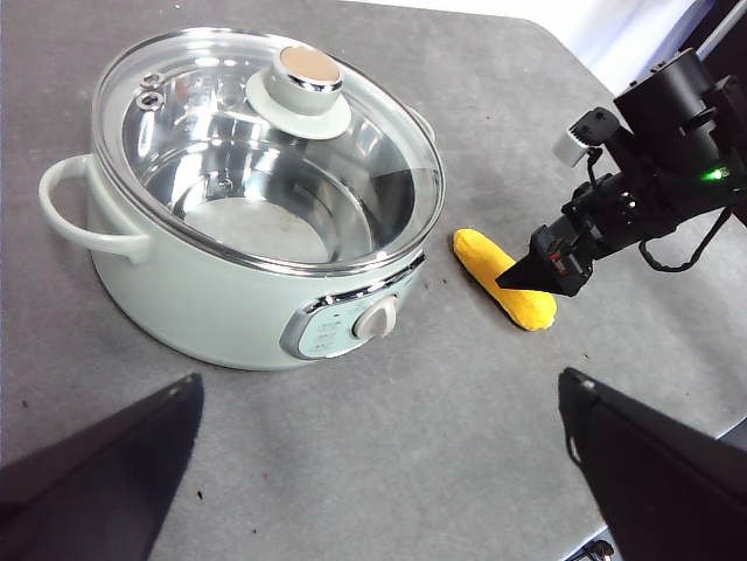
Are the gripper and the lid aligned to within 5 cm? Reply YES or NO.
NO

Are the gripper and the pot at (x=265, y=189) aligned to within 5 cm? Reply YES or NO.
NO

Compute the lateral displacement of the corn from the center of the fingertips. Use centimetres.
right 14.6 cm

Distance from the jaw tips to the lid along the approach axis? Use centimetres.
34.9 cm

